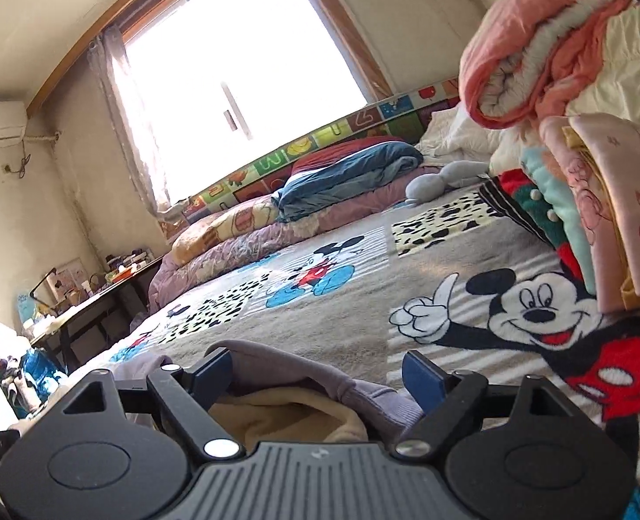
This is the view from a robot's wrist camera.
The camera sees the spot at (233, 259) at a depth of 1249 millimetres.
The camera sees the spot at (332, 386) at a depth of 186 millimetres.
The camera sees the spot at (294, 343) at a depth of 394 millimetres.
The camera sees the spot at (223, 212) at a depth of 1604 millimetres.
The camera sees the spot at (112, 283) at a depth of 1601 millimetres.
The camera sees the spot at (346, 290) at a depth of 491 millimetres.
